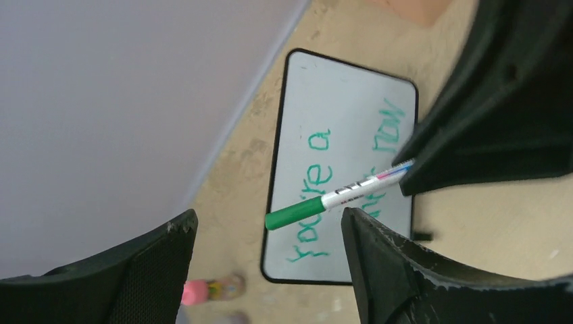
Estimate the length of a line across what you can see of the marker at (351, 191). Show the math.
True size ≈ 9.4 cm
Edge pixels: (266, 223), (407, 170)
Apparent size = √((407 - 266)² + (223 - 170)²) = 151 px
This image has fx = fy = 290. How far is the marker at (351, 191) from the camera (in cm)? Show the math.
Distance from the camera = focal length × true size / apparent size = 290 × 9.4 / 151 = 18.1 cm
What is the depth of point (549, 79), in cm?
11.6
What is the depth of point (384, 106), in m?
0.412
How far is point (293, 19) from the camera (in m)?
0.677
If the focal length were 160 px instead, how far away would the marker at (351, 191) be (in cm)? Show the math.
Distance from the camera = focal length × true size / apparent size = 160 × 9.4 / 151 = 10.0 cm
